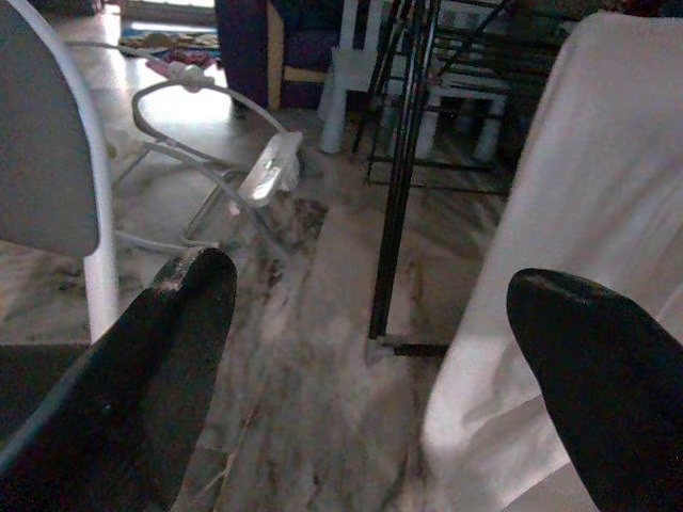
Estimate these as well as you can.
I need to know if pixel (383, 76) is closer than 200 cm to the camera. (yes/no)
yes
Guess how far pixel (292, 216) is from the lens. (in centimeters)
Approximately 118 cm.
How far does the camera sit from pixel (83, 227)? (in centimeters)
Looks like 28 cm.
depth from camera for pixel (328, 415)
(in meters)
Close to 0.80 m.
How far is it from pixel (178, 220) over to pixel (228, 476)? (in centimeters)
~65 cm
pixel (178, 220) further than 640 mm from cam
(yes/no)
yes
